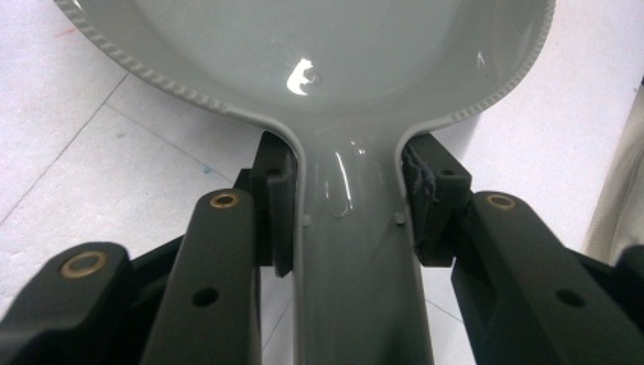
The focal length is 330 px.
### From the camera's point of view, is the surface at 576,222 more than 0.3 meters away? Yes or no?
no

### Is the surface at 192,244 nearer the camera than the grey dustpan handle @ 357,251 is? Yes or no?
yes

### What's the depth to the surface at 445,332? Answer in a sentence.
The camera is 0.127 meters from the surface at 445,332.

### which one closer to camera, the surface at 498,294 or the surface at 492,171? Tell me briefly.
Should be the surface at 498,294.

### Next: the surface at 567,81 or the surface at 415,41, which is closer to the camera? Answer in a sentence.
The surface at 415,41 is closer to the camera.

